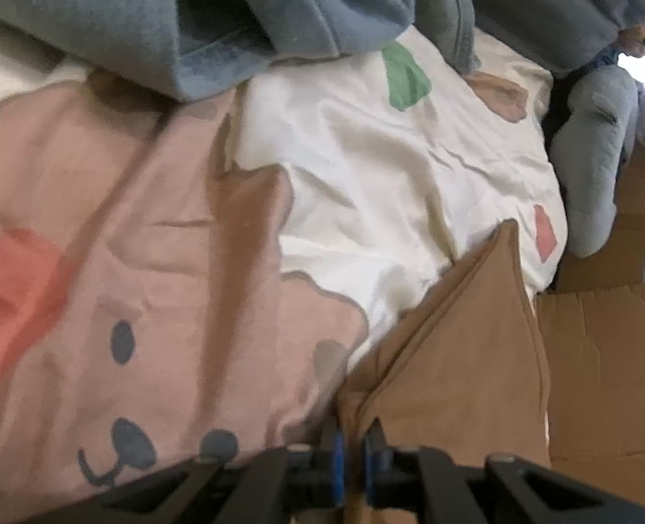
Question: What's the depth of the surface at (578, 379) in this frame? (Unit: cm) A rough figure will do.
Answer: Approximately 61 centimeters.

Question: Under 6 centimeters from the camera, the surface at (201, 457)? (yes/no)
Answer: No.

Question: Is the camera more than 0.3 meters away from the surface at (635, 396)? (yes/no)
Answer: Yes.

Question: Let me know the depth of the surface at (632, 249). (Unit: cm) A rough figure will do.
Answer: Approximately 59 centimeters.

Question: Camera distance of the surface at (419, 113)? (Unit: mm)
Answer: Approximately 254 millimeters.

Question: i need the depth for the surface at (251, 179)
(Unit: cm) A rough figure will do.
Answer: Approximately 14 centimeters.

